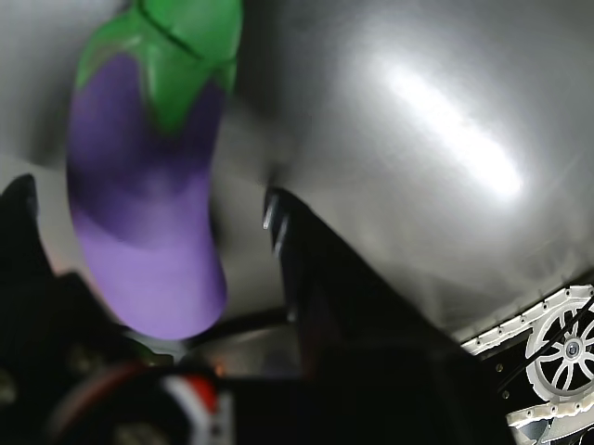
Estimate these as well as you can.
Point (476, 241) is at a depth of 0.181 metres.
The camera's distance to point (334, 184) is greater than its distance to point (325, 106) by 0.028 metres.
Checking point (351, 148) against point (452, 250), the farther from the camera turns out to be point (452, 250).
